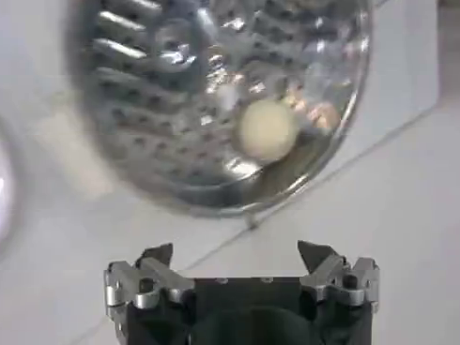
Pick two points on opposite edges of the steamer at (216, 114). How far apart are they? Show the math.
Actual size ≈ 26.8 cm
Edges: (86, 114), (354, 114)
Apparent size = 354 − 86 = 268 px
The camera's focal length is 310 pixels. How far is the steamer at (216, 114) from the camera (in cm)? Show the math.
Distance from the camera = focal length × actual size ÷ apparent size = 310 × 26.8 ÷ 268 = 31.0 cm
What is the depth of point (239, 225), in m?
0.594
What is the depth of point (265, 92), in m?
0.362
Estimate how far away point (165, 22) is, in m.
0.291
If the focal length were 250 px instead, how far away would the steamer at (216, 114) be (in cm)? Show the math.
Distance from the camera = focal length × actual size ÷ apparent size = 250 × 26.8 ÷ 268 = 25.0 cm
